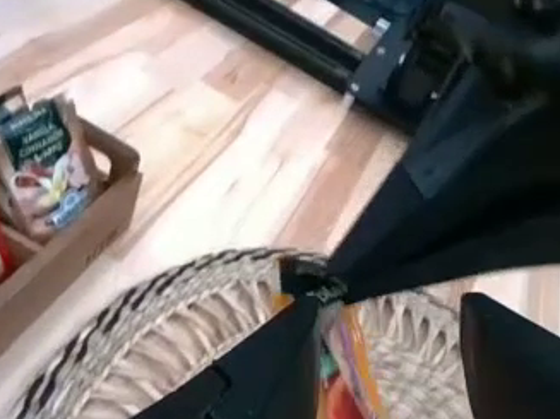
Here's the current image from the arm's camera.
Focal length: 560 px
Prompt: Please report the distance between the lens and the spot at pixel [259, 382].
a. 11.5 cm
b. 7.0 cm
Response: b.

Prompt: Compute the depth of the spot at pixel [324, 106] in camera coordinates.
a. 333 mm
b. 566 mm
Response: b.

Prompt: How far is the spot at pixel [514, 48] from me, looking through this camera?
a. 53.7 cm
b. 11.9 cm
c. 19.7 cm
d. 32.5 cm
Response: b.

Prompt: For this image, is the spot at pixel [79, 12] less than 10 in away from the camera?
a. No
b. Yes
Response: a.

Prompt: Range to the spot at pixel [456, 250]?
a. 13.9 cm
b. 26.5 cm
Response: a.

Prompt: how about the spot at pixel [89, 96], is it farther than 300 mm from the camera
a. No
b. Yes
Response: b.

